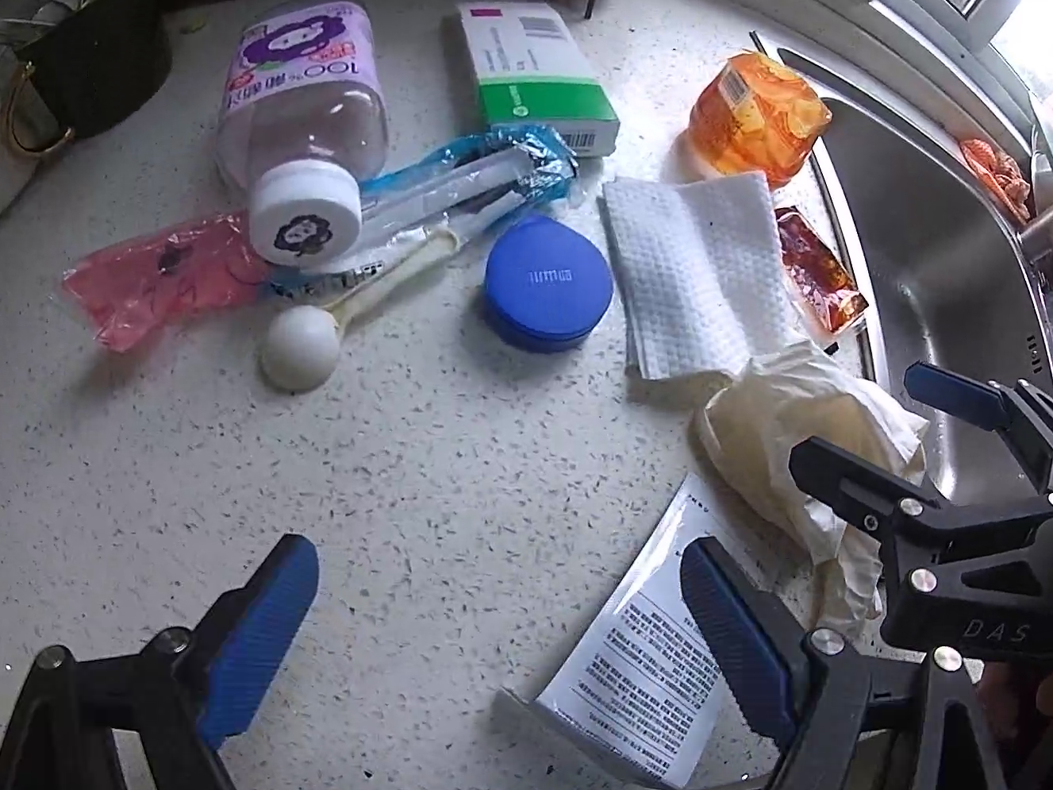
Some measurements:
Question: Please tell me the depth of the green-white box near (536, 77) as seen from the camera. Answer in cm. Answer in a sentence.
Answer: From where the picture was taken, the green-white box near (536, 77) is about 17.6 cm away.

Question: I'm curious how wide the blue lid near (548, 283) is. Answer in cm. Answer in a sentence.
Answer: The blue lid near (548, 283) measures 4.2 cm across.

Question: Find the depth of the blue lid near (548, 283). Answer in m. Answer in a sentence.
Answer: The camera is separated from the blue lid near (548, 283) by 0.155 m.

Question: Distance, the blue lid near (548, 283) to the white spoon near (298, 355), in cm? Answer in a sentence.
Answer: As the crow flies, the blue lid near (548, 283) to the white spoon near (298, 355) is 8.5 cm.

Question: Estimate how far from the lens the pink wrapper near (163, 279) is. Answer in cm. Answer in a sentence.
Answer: From where the picture was taken, the pink wrapper near (163, 279) is about 14.1 cm away.

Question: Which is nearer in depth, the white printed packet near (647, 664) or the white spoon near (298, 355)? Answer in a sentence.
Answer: Of the white printed packet near (647, 664) and the white spoon near (298, 355), the shallower in depth is the white printed packet.

